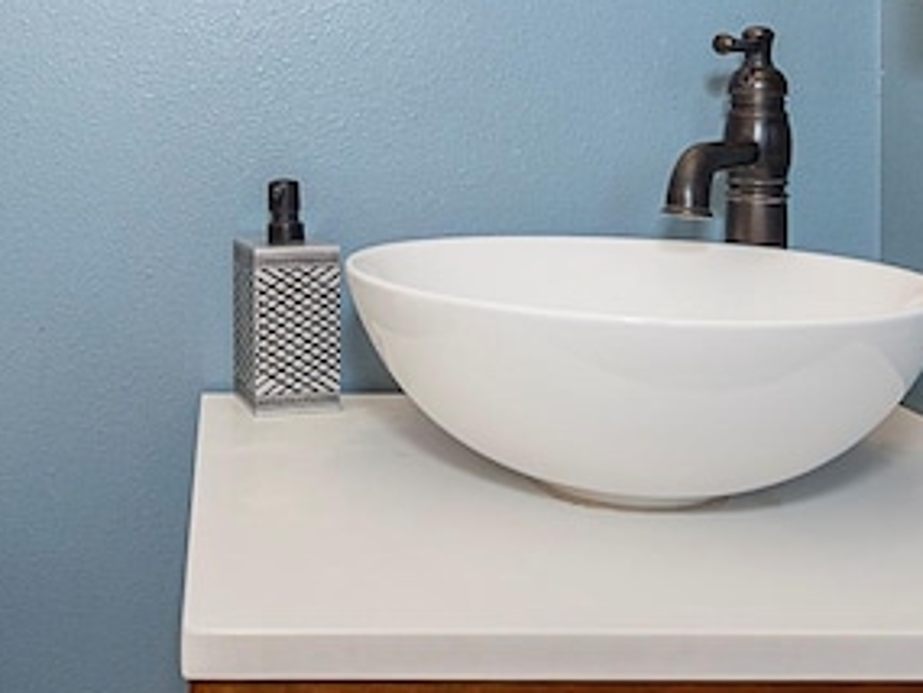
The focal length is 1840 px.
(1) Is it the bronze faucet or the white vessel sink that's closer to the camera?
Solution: The white vessel sink
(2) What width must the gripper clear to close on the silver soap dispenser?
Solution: 0.08 metres
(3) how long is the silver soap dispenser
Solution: 0.18 metres
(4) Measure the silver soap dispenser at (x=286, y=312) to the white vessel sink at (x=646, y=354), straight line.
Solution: 0.42 metres
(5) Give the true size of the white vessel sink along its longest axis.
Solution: 0.34 metres
